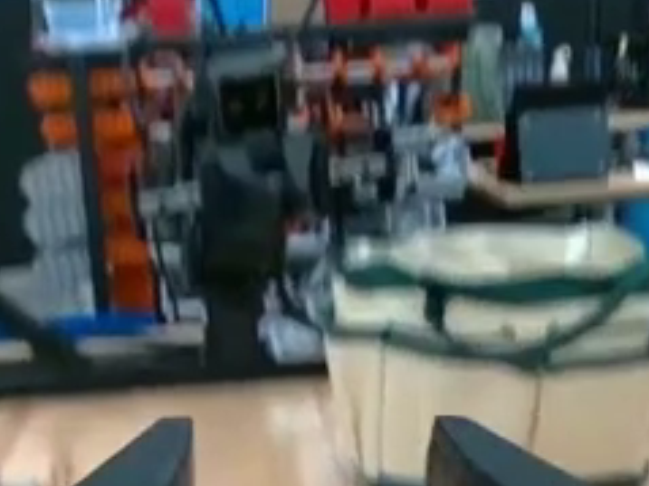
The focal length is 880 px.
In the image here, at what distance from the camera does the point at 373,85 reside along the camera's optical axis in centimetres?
226.1

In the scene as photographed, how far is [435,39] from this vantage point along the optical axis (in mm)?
2264

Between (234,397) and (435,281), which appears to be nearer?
(435,281)

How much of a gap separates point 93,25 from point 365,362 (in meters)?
2.496

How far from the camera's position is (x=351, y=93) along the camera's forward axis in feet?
7.419

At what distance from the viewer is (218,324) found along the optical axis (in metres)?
0.755

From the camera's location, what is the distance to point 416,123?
89.90 inches

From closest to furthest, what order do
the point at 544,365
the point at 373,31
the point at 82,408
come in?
the point at 544,365, the point at 82,408, the point at 373,31

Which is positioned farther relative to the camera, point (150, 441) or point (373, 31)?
point (373, 31)

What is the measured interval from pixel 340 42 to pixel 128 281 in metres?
1.087

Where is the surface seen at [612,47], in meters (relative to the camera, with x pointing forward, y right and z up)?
(4.667, 1.418, 0.968)

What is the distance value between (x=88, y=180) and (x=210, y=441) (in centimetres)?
219.9

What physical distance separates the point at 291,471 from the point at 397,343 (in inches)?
5.45

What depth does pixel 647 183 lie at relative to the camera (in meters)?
2.286

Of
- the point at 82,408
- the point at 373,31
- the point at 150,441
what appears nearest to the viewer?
the point at 150,441

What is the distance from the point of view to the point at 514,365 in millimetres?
490

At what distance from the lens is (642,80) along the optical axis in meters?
4.574

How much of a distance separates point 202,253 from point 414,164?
1.584 m

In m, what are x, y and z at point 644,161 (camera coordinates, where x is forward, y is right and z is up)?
(2.502, 0.851, 0.214)

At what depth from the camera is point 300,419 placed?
2.210 ft

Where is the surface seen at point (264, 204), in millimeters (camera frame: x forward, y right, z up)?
(589, -41, 25)

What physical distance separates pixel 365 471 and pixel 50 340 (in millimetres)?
331

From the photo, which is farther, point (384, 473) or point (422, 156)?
point (422, 156)
